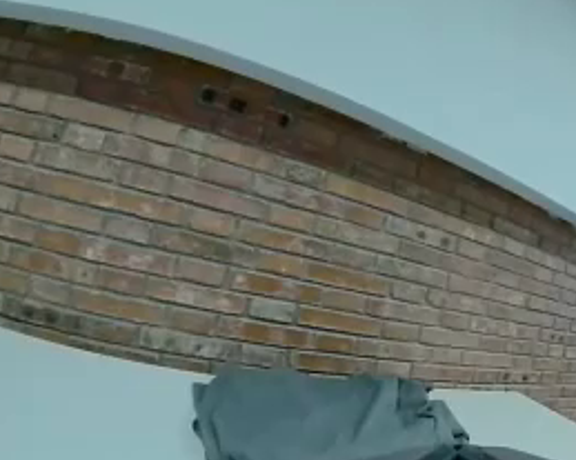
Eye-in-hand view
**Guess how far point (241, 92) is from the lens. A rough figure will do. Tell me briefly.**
Close to 0.89 metres.

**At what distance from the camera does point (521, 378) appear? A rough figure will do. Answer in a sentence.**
The camera is 0.93 metres from point (521, 378).

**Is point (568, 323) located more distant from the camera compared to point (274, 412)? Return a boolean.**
True

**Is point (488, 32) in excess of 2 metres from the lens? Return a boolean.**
False

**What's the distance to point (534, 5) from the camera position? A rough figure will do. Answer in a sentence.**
I'd say 0.85 metres.

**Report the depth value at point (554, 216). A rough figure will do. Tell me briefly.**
Roughly 0.98 metres.

